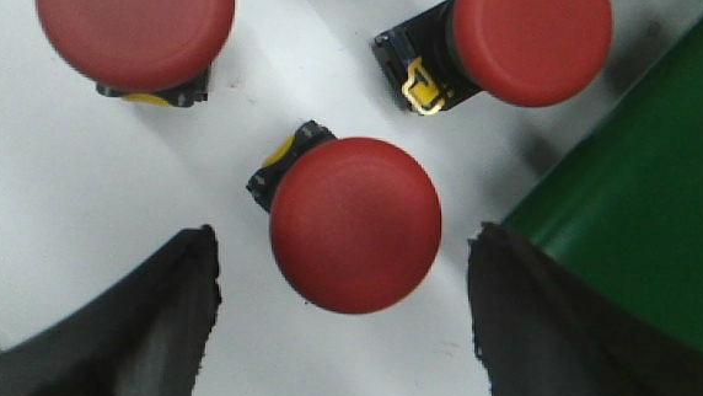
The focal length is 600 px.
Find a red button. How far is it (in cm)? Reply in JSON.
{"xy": [355, 223], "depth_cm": 12.9}
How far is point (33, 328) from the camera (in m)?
0.18
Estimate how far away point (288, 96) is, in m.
0.20
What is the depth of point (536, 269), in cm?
9.9
